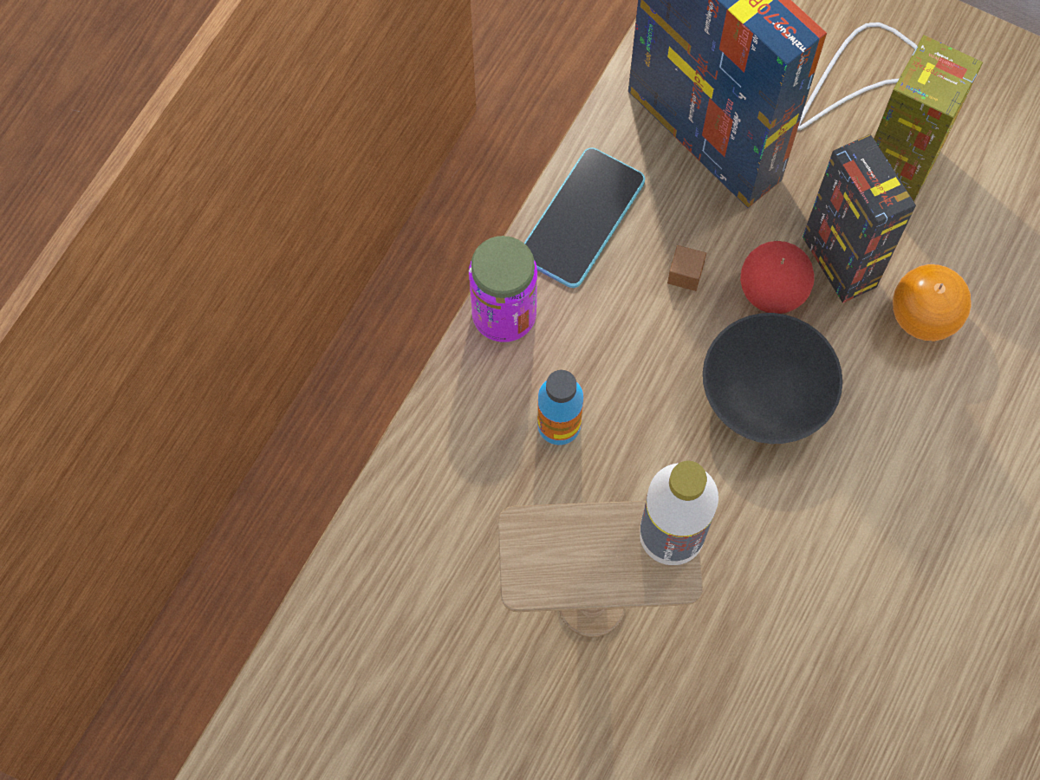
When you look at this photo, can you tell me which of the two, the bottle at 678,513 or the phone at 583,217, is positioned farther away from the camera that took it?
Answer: The phone.
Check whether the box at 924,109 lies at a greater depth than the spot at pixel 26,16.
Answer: No.
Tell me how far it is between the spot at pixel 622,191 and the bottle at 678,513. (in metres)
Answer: 0.6 m.
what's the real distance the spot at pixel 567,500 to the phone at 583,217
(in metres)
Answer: 0.3 m.
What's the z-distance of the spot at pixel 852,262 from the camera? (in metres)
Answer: 1.7 m.
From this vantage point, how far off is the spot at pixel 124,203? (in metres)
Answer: 1.8 m.
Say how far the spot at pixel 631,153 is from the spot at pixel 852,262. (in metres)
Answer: 0.3 m.
